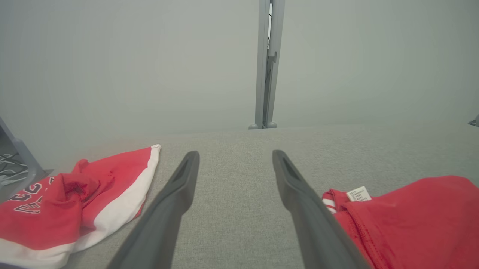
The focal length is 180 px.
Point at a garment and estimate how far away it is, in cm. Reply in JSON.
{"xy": [62, 214], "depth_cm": 19.1}
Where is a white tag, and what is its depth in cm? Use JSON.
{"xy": [358, 194], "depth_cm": 21.3}
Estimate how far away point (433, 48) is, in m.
0.61
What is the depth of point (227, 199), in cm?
25.0
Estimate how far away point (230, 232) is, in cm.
21.0
